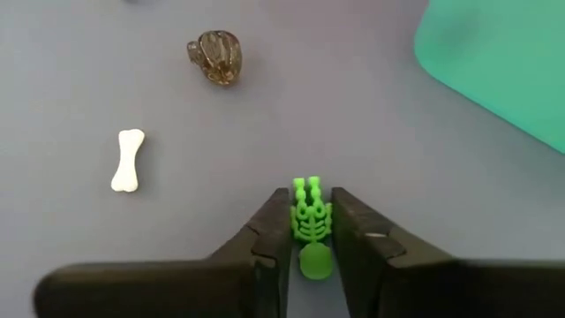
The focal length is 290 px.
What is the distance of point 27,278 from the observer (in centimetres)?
9.2

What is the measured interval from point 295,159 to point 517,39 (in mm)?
80

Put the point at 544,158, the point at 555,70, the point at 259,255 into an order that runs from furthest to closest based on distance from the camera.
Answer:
the point at 544,158
the point at 555,70
the point at 259,255

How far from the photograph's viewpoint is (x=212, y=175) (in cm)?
10.4

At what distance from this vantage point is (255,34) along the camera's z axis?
0.402ft

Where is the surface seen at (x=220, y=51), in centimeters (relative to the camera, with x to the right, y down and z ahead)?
(-2.3, -4.1, 10.9)

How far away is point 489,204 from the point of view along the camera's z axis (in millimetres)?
103

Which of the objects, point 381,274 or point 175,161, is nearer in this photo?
point 381,274

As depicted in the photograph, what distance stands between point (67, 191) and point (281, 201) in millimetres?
77

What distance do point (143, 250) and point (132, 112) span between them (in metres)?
0.052

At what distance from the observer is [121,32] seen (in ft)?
0.397

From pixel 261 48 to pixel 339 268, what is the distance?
91mm

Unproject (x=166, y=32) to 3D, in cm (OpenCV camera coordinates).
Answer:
(-4.9, -5.4, 12.2)

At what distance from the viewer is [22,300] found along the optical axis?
0.091 m

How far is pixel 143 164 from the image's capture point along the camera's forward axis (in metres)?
0.105

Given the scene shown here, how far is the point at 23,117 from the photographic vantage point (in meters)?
0.109

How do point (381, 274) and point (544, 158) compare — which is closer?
point (381, 274)

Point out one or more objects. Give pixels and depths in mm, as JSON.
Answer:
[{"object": "green skeleton", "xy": [309, 229], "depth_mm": 96}]
